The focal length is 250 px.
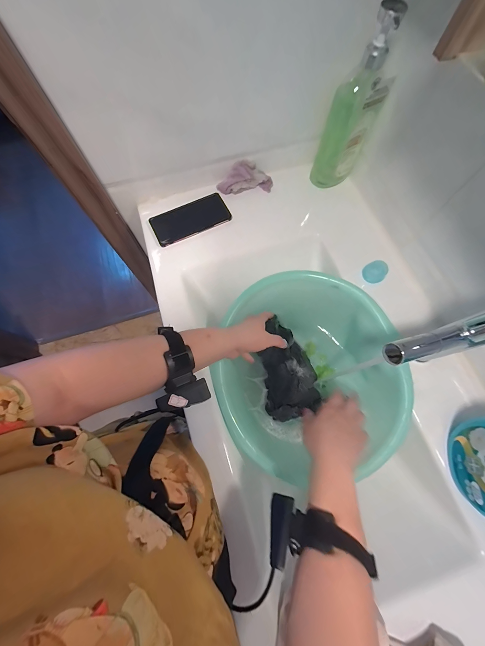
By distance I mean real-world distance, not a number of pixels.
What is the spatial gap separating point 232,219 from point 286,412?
441 mm

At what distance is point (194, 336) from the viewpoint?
34.6 centimetres

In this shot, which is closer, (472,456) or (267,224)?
(472,456)

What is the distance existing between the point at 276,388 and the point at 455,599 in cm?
39.0

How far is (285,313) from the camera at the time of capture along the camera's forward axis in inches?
22.52

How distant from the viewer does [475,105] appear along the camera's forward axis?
1.212 feet

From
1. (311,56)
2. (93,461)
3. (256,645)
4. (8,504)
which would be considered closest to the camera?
(8,504)

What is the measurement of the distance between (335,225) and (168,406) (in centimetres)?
53.9

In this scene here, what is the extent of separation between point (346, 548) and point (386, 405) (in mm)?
271

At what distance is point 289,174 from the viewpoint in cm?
62.6

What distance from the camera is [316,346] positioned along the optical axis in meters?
0.594

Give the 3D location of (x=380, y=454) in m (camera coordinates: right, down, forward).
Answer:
(0.234, 0.222, 0.421)

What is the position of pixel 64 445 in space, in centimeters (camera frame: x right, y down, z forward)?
(-17.1, 11.8, 24.0)

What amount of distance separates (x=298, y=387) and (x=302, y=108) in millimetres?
605

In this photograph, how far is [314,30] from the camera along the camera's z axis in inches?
17.34

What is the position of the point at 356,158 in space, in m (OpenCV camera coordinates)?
(0.250, -0.359, 0.545)

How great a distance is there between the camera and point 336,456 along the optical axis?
327 millimetres

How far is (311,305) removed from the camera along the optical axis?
0.535 metres

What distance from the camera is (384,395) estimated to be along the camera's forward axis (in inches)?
18.82

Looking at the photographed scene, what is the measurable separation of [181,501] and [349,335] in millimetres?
421

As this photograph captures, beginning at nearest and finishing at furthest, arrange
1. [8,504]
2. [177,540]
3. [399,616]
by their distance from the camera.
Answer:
[8,504]
[177,540]
[399,616]

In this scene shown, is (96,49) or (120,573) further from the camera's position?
(96,49)
